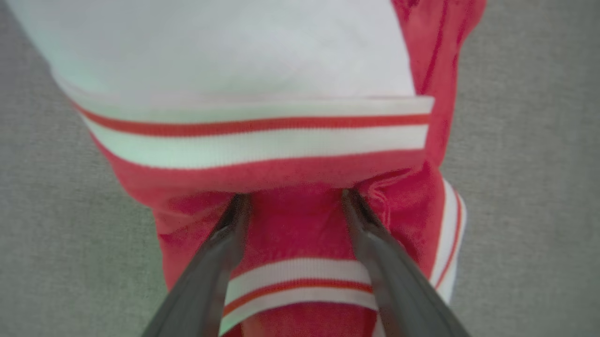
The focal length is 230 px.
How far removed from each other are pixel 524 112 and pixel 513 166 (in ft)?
0.107

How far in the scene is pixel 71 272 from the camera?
129mm

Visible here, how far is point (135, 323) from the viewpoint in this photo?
0.411 feet

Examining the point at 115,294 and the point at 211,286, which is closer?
the point at 211,286

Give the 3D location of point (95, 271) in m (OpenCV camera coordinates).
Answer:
(-0.117, 0.066, 0.128)

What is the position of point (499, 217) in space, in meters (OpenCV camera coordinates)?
(0.110, 0.032, 0.121)

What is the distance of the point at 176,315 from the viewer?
0.177 ft

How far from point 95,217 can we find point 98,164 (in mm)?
31

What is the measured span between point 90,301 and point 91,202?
0.193ft

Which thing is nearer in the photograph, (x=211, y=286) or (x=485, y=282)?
(x=211, y=286)

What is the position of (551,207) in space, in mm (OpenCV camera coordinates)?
(142, 27, 121)

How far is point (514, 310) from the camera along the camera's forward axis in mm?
120

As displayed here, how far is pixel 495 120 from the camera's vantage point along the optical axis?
0.125 metres

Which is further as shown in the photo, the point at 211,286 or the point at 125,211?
the point at 125,211

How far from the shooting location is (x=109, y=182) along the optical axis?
131mm

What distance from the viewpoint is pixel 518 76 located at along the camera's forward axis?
128 mm

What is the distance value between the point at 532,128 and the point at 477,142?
0.035 metres

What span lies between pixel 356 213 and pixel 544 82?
0.480 feet

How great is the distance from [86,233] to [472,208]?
218mm

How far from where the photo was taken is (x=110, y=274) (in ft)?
0.417

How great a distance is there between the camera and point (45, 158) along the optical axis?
135 mm
